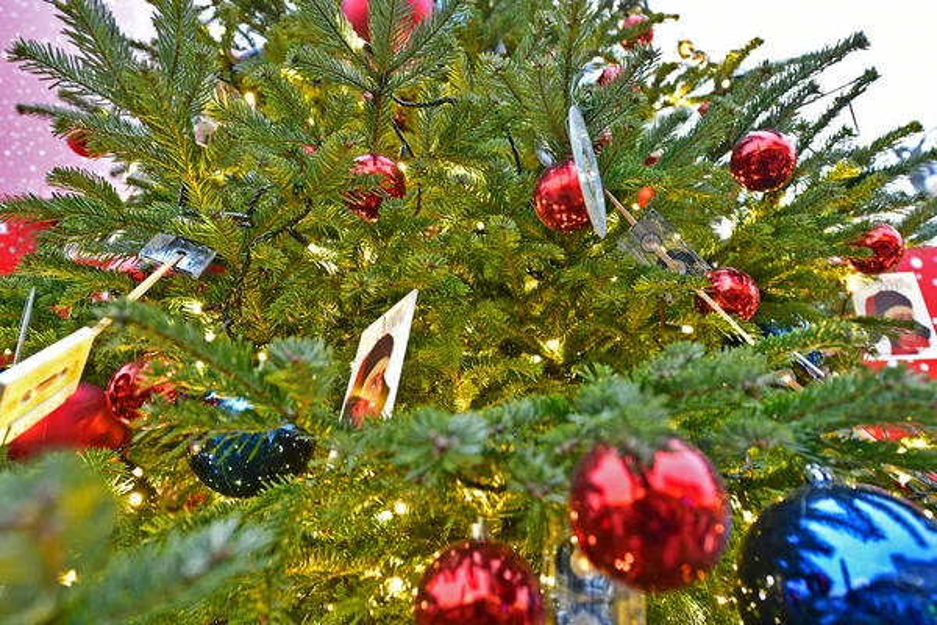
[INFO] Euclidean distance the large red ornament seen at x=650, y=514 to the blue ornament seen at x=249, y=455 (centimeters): 30.9
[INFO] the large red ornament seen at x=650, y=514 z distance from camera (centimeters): 27.8
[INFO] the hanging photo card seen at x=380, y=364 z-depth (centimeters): 48.4
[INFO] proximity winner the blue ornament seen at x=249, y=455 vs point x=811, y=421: point x=811, y=421
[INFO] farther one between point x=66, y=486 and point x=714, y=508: point x=714, y=508
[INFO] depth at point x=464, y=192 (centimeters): 66.3
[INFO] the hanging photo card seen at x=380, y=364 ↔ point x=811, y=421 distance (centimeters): 28.4
